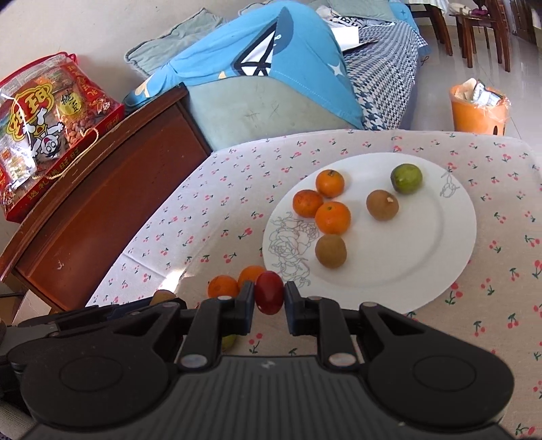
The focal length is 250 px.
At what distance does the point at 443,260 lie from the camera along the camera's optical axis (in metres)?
0.155

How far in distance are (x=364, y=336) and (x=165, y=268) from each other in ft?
0.925

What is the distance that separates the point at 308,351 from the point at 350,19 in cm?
174.6

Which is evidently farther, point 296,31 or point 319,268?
point 296,31

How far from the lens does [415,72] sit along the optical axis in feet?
2.913

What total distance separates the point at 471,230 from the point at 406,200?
0.077 m

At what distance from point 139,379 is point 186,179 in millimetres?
460

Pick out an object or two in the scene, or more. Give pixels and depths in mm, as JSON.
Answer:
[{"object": "white plate", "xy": [423, 264], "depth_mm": 165}, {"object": "small red fruit", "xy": [269, 293], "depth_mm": 132}]

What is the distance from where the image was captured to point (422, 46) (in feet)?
3.635

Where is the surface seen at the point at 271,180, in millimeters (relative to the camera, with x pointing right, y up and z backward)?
(7, 66, -351)

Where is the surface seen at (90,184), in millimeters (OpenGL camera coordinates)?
(-292, 71, -338)

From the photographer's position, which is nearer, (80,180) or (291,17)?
(291,17)

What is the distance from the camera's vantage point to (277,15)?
9.93 inches

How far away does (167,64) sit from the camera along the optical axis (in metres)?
0.418

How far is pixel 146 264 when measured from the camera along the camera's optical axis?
33.0 cm

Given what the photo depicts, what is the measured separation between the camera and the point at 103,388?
0.128ft

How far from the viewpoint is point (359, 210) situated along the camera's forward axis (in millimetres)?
238

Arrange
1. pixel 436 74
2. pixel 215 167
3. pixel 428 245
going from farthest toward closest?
pixel 436 74 → pixel 215 167 → pixel 428 245
